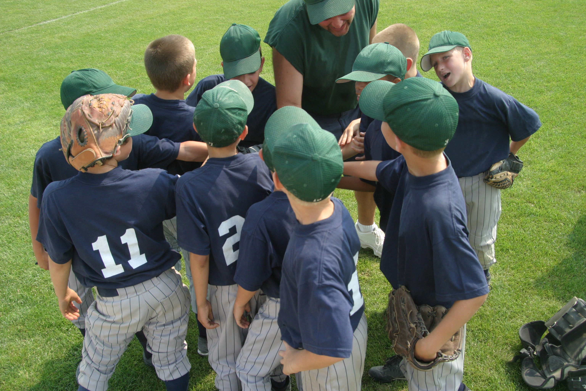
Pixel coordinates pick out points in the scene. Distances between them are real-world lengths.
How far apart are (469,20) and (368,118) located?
8837 millimetres

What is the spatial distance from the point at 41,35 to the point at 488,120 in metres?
13.0

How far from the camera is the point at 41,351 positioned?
10.4ft

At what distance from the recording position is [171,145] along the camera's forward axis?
2.63 metres

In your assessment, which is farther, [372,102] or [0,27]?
[0,27]

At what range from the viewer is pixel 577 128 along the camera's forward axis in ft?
18.6

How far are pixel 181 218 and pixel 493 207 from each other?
217cm

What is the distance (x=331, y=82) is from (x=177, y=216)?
1.65 metres

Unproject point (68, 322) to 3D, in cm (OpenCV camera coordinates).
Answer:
(-185, 105, 341)

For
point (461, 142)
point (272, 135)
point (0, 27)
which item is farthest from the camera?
point (0, 27)

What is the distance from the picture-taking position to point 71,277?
9.50 ft

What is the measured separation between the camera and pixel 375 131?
8.25 ft

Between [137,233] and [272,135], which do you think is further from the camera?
[137,233]

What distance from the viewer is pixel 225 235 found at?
2.25 meters

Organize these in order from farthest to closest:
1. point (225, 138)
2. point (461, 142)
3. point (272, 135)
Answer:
1. point (461, 142)
2. point (225, 138)
3. point (272, 135)

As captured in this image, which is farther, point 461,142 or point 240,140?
point 461,142

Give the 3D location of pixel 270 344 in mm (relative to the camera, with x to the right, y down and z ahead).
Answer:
(-128, 830, 2297)

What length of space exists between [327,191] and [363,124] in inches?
52.9

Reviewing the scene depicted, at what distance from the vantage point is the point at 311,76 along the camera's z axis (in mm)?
3111

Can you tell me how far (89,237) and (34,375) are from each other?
159cm

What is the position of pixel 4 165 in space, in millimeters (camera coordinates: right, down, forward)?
(-4064, -424, 5828)

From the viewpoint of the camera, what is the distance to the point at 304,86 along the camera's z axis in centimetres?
324

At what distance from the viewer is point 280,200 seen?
1.97m
